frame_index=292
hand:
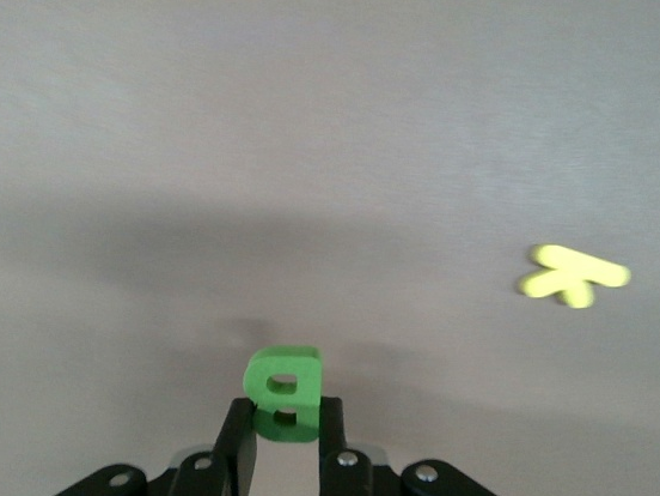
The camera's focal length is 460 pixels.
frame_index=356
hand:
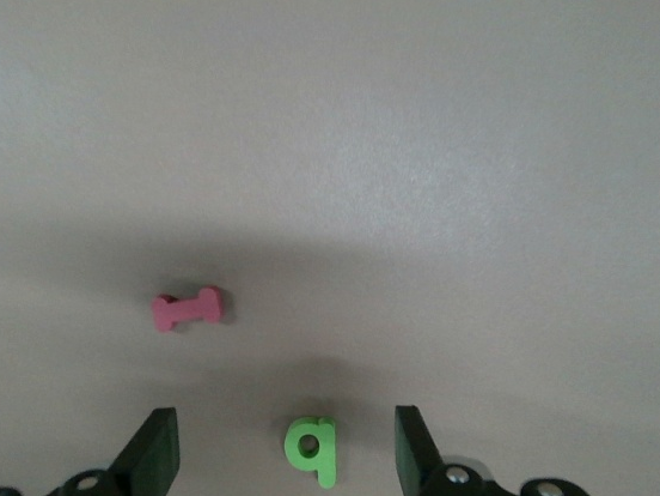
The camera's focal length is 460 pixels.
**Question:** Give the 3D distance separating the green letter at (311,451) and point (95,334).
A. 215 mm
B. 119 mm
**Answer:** B

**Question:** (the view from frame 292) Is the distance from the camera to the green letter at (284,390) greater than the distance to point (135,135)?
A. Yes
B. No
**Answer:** B

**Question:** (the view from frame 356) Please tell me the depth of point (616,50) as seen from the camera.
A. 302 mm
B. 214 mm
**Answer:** B

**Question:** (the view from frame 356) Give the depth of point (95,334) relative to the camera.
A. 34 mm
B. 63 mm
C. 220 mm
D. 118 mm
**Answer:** C

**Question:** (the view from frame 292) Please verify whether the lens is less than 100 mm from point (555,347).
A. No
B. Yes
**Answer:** A

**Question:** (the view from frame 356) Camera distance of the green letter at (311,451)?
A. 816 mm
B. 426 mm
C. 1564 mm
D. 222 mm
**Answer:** D

